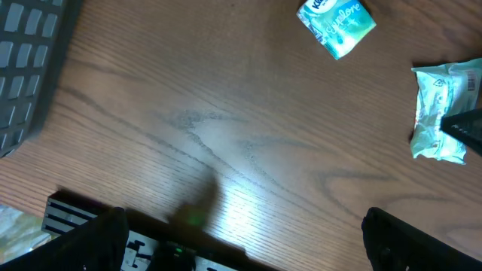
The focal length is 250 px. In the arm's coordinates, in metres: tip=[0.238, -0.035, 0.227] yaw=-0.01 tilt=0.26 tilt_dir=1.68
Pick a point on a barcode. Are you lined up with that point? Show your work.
Barcode: pixel (469, 89)
Going straight down, the gripper lands at: (247, 126)
Error right in the image ≈ 0.276 m
Error up in the image ≈ 0.052 m
Image right, in the arm's axes = (cos(yaw), sin(yaw)) = (cos(-0.01), sin(-0.01)) = (1.000, -0.010)
Image up, in the arm's axes = (-sin(yaw), cos(yaw)) = (0.010, 1.000)
Move = error right · image right + error up · image up = 0.276 · (1.000, -0.010) + 0.052 · (0.010, 1.000) = (0.277, 0.049) m
New position = tip + move = (0.238, -0.035) + (0.277, 0.049) = (0.515, 0.014) m
Distance to move = √(0.277² + 0.049²) = 0.281 m
Lined up (within 0.02 m)? 0.281 ≥ 0.02, so no
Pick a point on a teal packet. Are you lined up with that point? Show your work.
Teal packet: pixel (339, 21)
Going straight down, the gripper lands at: (247, 126)
Error right in the image ≈ 0.101 m
Error up in the image ≈ 0.124 m
Image right, in the arm's axes = (cos(yaw), sin(yaw)) = (cos(-0.01), sin(-0.01)) = (1.000, -0.010)
Image up, in the arm's axes = (-sin(yaw), cos(yaw)) = (0.010, 1.000)
Move = error right · image right + error up · image up = 0.101 · (1.000, -0.010) + 0.124 · (0.010, 1.000) = (0.102, 0.123) m
New position = tip + move = (0.238, -0.035) + (0.102, 0.123) = (0.340, 0.088) m
Distance to move = √(0.102² + 0.123²) = 0.160 m
Lined up (within 0.02 m)? 0.160 ≥ 0.02, so no
